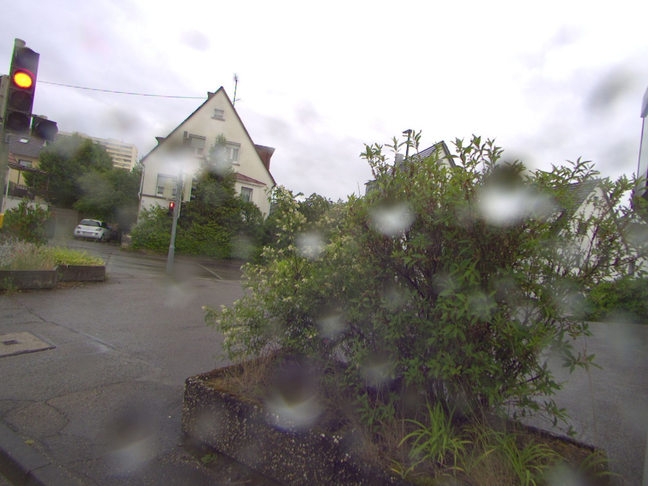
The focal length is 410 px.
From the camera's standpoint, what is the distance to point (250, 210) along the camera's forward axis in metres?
25.4

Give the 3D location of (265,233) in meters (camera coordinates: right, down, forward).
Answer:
(-3.71, -0.60, 26.44)

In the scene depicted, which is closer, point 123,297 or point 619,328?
point 619,328

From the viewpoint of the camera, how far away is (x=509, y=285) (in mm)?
1899

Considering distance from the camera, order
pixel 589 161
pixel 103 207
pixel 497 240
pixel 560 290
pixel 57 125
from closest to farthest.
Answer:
pixel 497 240 < pixel 560 290 < pixel 589 161 < pixel 57 125 < pixel 103 207

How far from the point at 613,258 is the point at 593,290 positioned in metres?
0.37

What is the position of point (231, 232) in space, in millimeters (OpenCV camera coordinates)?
(-5638, -631, 25343)

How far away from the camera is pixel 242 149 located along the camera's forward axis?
1114 inches

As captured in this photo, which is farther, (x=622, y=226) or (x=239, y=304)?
(x=239, y=304)

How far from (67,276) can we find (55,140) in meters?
3.38

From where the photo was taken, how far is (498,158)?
2181 millimetres

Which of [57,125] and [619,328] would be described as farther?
[57,125]

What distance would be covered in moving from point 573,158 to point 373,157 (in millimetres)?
1186

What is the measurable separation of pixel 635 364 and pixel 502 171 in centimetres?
600

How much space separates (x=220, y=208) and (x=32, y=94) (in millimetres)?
19503

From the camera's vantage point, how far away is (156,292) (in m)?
8.62

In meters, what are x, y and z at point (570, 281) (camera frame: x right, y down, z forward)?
(1.44, 0.22, 2.29)

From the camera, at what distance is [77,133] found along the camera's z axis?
39.3m

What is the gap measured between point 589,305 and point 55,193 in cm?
4500

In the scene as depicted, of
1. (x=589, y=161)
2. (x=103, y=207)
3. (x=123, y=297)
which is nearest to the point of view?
(x=589, y=161)

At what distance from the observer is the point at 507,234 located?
186 cm

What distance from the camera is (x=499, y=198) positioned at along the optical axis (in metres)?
1.99

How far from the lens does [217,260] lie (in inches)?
983
